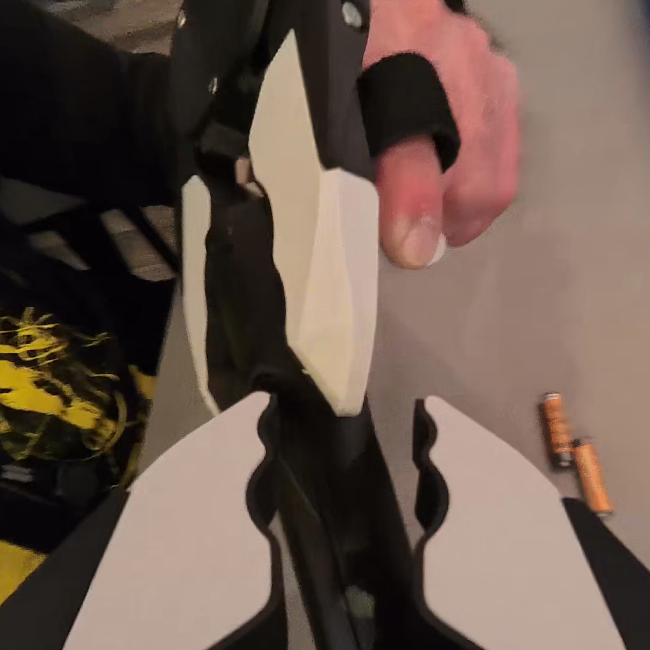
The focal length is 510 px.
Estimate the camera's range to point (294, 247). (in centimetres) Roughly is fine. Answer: 13 cm.
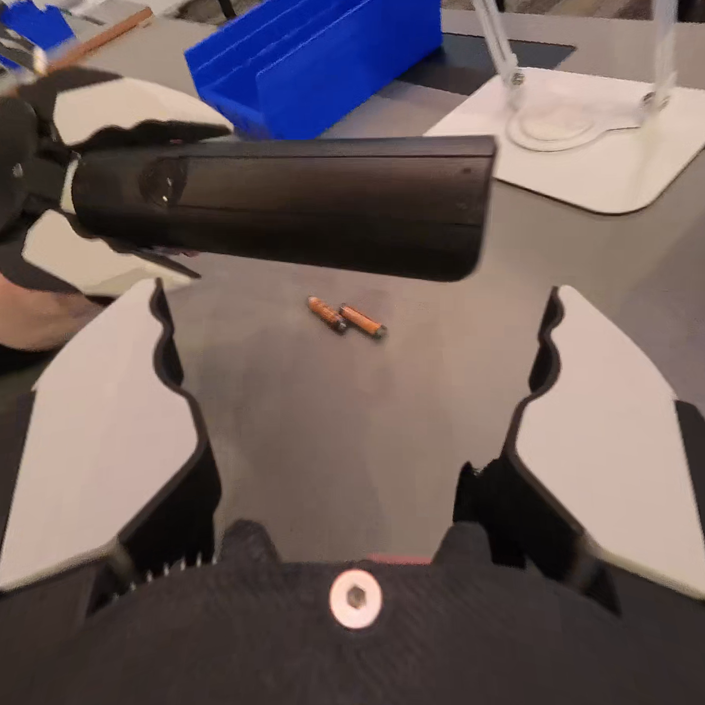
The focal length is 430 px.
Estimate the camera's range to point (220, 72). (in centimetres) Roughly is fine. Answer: 56 cm.
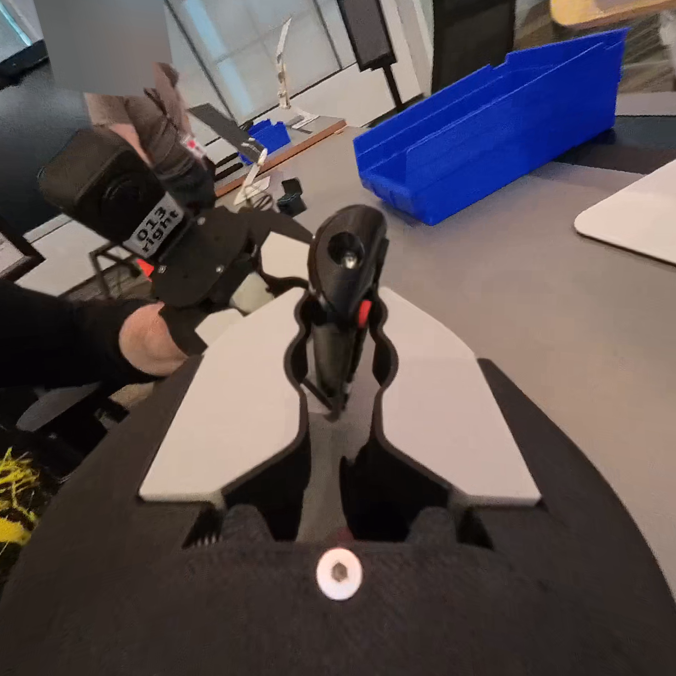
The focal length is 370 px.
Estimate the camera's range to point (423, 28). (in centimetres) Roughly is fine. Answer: 412 cm.
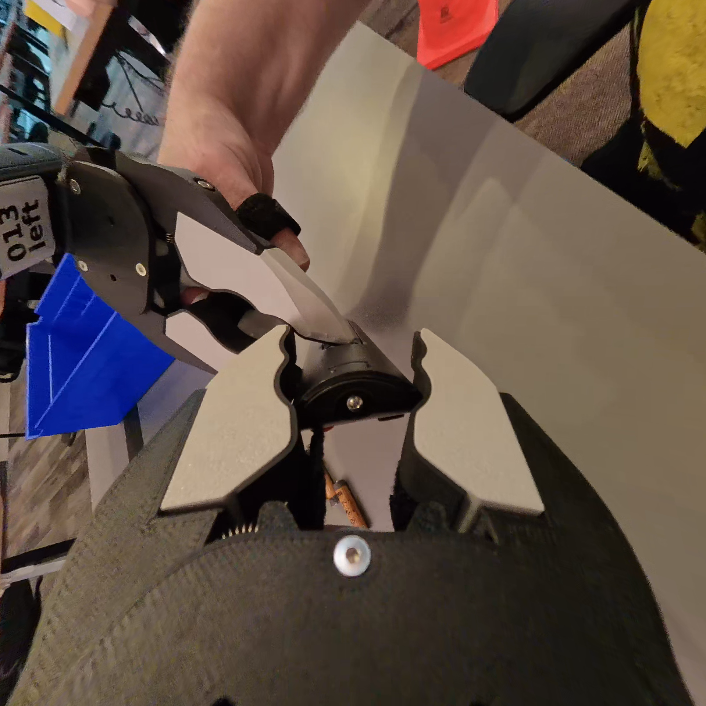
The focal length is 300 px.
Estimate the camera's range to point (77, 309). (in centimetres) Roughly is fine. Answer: 50 cm.
